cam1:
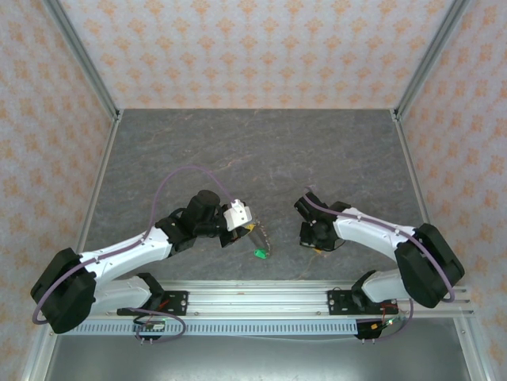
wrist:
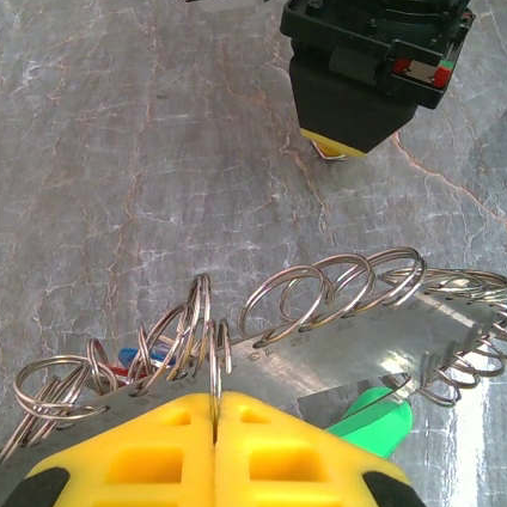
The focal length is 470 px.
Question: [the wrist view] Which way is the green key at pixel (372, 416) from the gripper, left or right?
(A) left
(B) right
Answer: (B)

